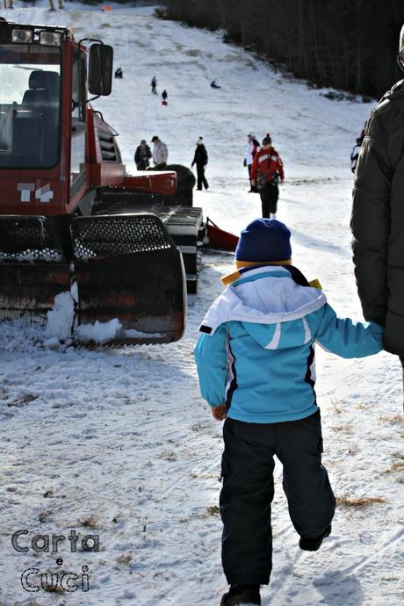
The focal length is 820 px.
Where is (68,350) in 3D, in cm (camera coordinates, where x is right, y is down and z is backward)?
(-100, 36, -617)

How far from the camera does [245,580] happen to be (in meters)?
2.92

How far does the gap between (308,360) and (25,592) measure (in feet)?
4.50

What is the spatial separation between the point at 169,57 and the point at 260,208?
43.9 metres

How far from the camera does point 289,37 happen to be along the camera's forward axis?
6738cm

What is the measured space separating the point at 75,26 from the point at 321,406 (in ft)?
209

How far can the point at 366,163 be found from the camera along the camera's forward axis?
2.77m

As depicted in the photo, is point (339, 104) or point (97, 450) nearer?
point (97, 450)

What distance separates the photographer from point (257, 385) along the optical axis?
2.91 m

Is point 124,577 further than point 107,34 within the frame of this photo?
No

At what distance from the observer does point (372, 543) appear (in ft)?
11.4

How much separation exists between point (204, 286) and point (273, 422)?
6.20 metres

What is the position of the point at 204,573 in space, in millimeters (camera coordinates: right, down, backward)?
(9, 1066, -3230)

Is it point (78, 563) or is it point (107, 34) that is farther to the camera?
point (107, 34)

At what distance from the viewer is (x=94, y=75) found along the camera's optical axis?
6898 millimetres

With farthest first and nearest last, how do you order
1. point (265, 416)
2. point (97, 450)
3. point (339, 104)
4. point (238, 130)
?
1. point (339, 104)
2. point (238, 130)
3. point (97, 450)
4. point (265, 416)

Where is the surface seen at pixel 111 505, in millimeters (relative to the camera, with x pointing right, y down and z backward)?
(-417, 937, -3803)

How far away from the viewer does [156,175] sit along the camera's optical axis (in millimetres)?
9969

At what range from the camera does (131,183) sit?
9.77 meters

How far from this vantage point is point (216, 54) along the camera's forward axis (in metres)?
62.0

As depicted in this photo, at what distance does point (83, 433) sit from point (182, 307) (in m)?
1.63

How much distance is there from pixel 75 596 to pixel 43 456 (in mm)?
1376

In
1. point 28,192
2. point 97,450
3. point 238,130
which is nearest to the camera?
point 97,450
